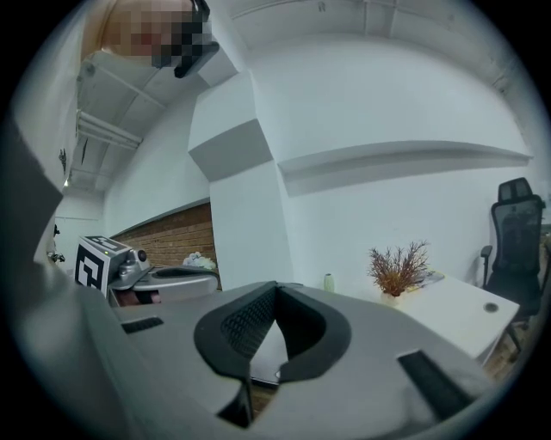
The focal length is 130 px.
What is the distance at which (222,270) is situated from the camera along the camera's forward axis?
24.66 inches

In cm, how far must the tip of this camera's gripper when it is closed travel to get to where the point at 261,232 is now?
46.5

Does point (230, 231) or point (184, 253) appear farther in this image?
point (184, 253)

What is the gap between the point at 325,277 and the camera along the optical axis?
58.6 centimetres

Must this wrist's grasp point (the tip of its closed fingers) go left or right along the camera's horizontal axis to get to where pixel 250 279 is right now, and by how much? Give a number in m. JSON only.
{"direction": "left", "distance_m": 0.112}

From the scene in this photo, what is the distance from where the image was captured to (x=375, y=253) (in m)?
0.43

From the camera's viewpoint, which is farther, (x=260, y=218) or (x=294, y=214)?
(x=294, y=214)

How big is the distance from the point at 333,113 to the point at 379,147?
28.5cm

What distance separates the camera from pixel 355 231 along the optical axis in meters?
0.61

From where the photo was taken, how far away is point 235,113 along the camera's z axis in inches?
18.70

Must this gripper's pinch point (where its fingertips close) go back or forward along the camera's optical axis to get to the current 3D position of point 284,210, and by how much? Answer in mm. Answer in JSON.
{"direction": "forward", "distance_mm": 455}

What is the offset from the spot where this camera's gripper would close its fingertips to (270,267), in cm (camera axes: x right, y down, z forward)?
(-1.3, 16.2, 44.1)

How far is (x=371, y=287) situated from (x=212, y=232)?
3.462 feet

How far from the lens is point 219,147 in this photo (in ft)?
1.75

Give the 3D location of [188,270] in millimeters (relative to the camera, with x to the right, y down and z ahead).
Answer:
(-125, 74, 160)

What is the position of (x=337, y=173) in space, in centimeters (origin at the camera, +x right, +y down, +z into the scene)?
(33.6, -24.9, 64.9)

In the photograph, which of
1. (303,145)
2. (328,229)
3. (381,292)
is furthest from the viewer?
(328,229)

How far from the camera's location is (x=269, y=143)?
0.55m

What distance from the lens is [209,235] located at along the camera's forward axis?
2.940 ft

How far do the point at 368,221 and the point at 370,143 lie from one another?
38.3 cm

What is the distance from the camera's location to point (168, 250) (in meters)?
1.06

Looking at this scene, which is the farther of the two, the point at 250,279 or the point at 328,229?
the point at 328,229

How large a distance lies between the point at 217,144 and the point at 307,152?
41.7 centimetres

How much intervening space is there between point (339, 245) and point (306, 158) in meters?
0.47

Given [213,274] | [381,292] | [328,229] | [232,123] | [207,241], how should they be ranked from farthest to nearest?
[207,241]
[328,229]
[232,123]
[381,292]
[213,274]

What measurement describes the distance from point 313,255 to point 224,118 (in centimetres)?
82.0

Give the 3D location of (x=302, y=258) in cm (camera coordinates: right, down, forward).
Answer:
(14.9, 21.6, 68.4)
